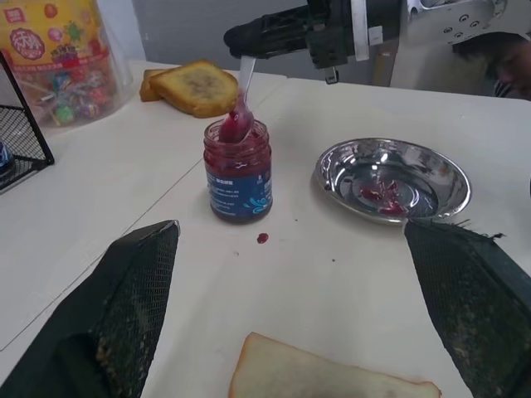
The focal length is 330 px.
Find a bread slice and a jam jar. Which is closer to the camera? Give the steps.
Bread slice: pixel (275, 369), depth ~ 18.4 cm
Jam jar: pixel (238, 167), depth ~ 25.9 cm
Comparison: 18.4 < 25.9
Closer to the camera: bread slice
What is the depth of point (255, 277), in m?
0.249
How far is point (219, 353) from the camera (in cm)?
20.2
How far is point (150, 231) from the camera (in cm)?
8.2
